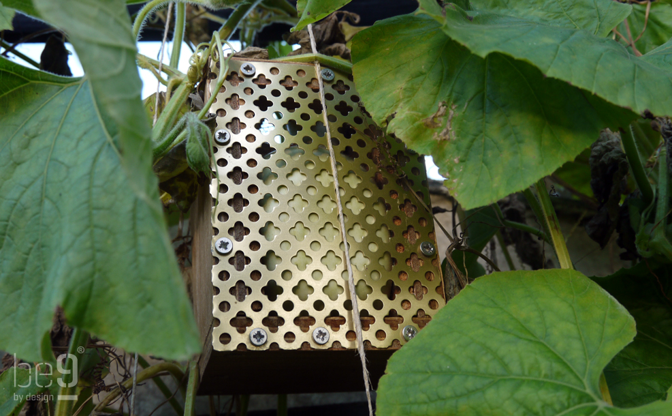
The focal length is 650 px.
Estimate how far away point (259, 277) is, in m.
0.32
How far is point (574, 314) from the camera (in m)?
0.31
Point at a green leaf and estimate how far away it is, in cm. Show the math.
Pixel: (472, 109)
Edges: (352, 56), (579, 152)
Apparent span = √((579 - 352)² + (152 - 56)²) = 246 px
True span ≈ 12.1 cm
Distance = focal length · true span / apparent span = 650 · 12.1 / 246 = 32.0 cm
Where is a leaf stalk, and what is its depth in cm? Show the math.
Pixel: (553, 225)
Edges: (538, 180), (567, 268)
Apparent span = √((567 - 538)² + (268 - 180)²) = 93 px
True span ≈ 4.9 cm
Distance = focal length · true span / apparent span = 650 · 4.9 / 93 = 34.2 cm
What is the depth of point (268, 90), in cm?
36.8
